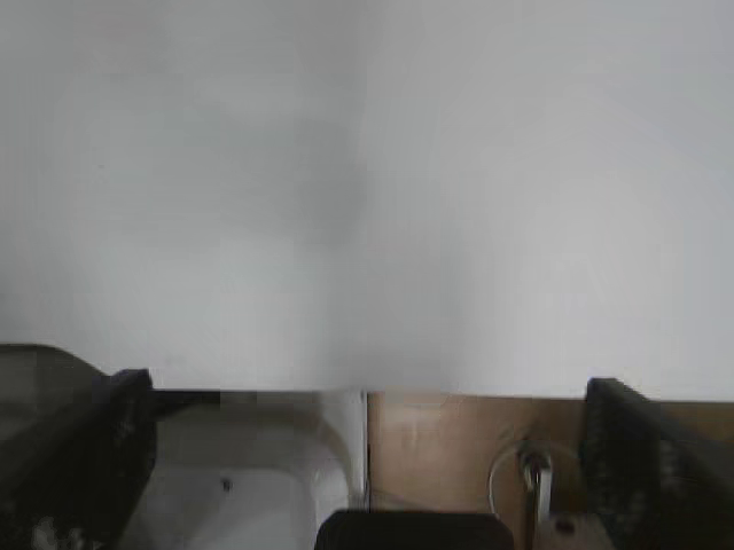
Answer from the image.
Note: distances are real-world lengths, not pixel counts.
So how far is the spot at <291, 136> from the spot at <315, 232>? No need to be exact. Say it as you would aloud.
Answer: five centimetres
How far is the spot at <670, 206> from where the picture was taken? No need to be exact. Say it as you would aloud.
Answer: twenty-seven centimetres
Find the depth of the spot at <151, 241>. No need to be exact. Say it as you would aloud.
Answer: twenty-eight centimetres
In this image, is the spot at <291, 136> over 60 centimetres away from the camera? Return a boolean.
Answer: false
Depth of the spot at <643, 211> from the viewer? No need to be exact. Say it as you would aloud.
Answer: twenty-seven centimetres
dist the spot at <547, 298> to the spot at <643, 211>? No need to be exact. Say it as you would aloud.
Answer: six centimetres
